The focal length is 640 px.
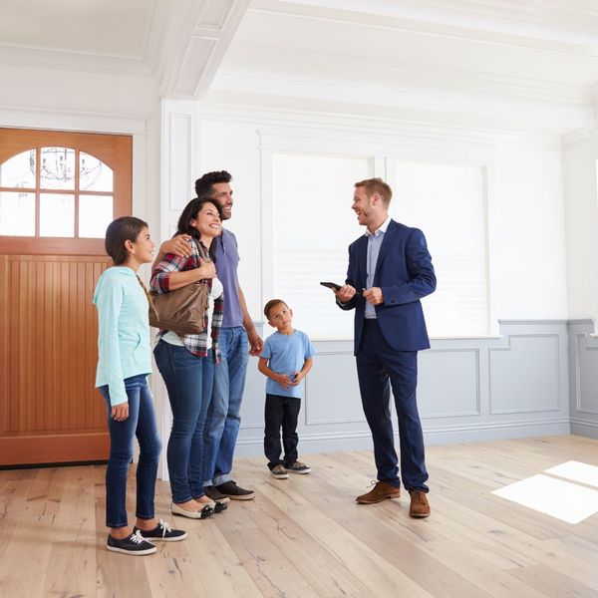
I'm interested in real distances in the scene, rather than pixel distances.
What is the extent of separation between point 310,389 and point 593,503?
80.9 inches

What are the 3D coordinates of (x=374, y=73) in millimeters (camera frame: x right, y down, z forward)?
(528, -1584, 4520)

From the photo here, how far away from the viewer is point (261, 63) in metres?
4.29

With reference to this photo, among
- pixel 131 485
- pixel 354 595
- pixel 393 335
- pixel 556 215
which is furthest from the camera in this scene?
pixel 556 215

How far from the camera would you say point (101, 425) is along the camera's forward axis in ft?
14.1

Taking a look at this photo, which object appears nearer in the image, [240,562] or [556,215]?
[240,562]

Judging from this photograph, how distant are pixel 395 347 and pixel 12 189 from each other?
2.81 meters

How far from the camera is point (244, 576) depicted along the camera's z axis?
221 cm

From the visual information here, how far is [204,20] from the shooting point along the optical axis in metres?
3.01

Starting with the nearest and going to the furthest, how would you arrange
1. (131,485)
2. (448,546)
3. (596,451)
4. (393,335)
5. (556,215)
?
(448,546) < (393,335) < (131,485) < (596,451) < (556,215)

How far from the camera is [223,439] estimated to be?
3182mm

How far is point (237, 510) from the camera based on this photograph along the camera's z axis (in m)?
3.04

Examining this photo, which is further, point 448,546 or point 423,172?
point 423,172

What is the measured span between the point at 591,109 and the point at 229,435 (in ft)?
12.8

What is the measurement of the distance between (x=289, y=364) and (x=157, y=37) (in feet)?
7.00

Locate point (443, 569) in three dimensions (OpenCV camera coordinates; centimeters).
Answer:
(50, 95, 226)

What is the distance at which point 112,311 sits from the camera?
2324mm

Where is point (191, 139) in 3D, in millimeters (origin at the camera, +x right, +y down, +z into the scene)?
(-674, -1007, 4055)

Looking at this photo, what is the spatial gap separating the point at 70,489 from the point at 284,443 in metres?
1.26

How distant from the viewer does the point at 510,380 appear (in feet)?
17.1

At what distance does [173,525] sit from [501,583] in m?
1.37

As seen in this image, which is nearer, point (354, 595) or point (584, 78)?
point (354, 595)

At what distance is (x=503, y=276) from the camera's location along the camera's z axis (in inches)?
207
